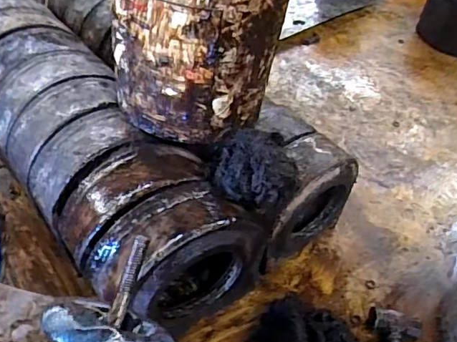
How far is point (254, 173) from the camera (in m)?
0.75
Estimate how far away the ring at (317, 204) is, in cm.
92.5
